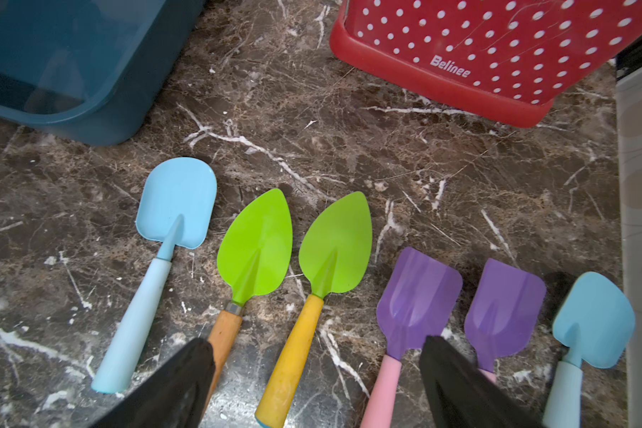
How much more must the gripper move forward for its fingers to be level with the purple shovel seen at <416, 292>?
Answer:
0.119 meters
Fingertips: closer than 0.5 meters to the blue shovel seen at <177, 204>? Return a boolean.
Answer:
True
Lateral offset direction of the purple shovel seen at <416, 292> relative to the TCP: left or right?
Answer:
Right
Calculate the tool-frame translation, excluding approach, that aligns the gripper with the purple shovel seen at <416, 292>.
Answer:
Right 0.098 meters and down 0.085 meters
